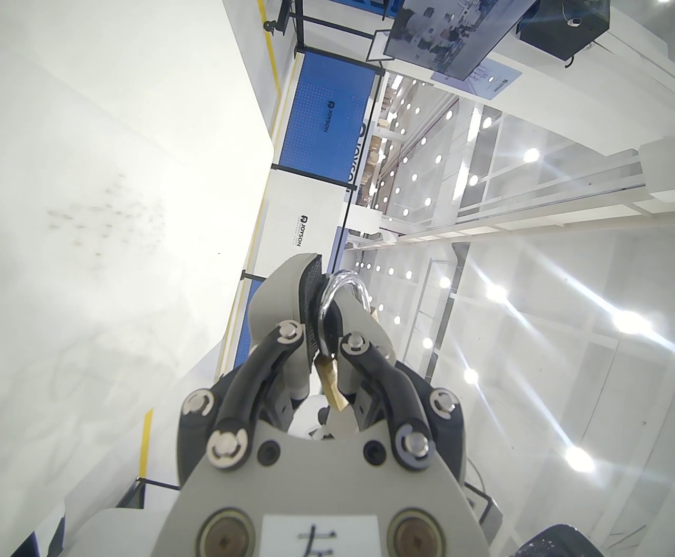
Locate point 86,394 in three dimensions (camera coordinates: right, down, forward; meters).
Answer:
(-0.257, 0.123, 0.250)

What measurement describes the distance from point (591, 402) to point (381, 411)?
26.976 ft

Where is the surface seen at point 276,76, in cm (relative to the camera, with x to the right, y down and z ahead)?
(-54.3, -210.4, 253.6)

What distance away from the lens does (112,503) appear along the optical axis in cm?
151.4

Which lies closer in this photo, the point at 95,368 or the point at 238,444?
the point at 238,444

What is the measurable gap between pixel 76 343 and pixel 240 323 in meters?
3.422

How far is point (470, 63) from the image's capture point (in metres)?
1.974

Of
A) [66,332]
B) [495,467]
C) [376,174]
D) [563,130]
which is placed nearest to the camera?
[66,332]

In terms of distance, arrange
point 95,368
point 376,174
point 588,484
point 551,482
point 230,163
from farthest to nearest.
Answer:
point 376,174, point 551,482, point 588,484, point 230,163, point 95,368

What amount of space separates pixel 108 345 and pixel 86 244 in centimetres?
12.7

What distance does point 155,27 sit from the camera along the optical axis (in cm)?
20.0

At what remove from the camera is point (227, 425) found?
66 millimetres

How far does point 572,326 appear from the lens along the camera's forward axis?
560.7cm

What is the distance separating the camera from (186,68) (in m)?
0.261

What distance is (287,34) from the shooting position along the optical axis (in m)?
2.488

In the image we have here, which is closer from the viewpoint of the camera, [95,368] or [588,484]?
[95,368]

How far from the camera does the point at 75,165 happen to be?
6.76 inches

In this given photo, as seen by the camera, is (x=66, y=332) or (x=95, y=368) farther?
(x=95, y=368)

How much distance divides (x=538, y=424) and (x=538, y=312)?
2.625 m

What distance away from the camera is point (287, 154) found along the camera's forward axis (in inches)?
122.72

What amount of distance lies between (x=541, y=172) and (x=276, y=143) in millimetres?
5649

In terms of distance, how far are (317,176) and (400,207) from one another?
5.921 meters

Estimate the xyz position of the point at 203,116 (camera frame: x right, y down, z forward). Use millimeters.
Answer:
(-164, -213, 321)
